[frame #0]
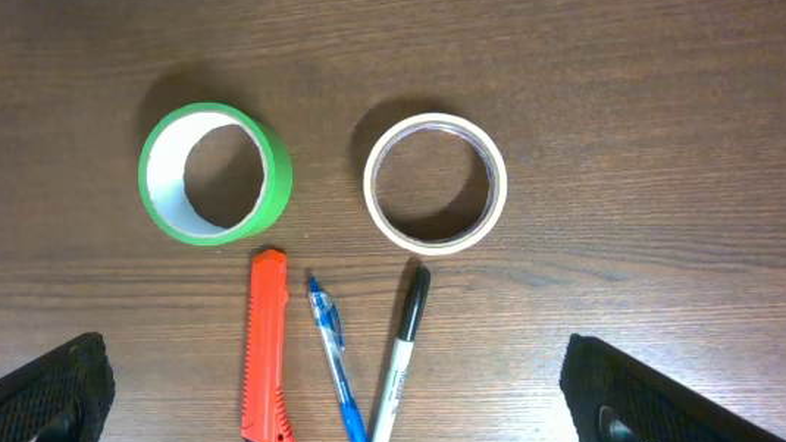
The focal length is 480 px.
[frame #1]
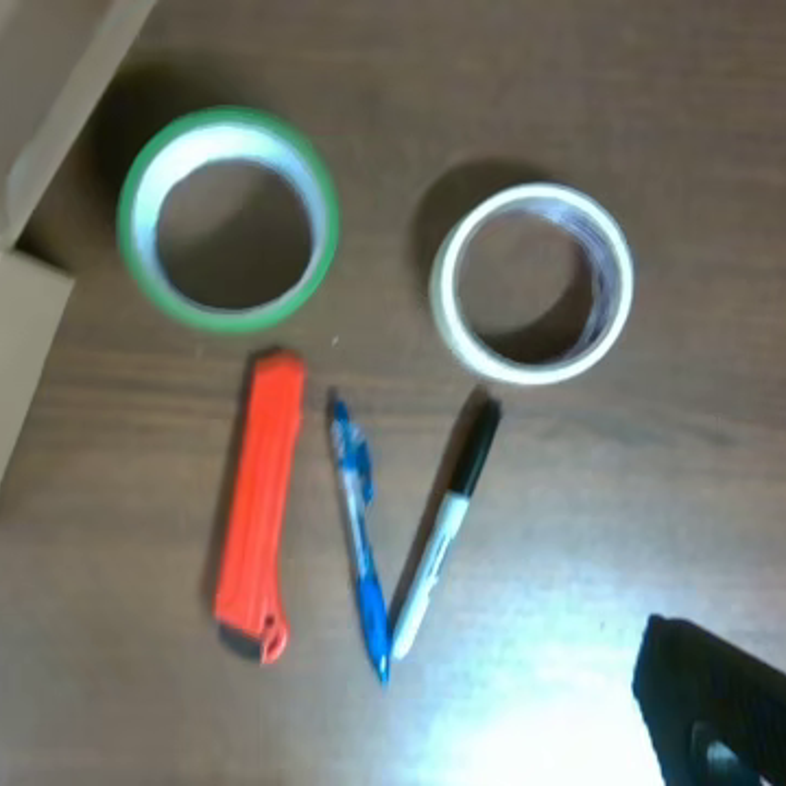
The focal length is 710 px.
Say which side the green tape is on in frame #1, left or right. Left.
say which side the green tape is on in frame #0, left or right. Left.
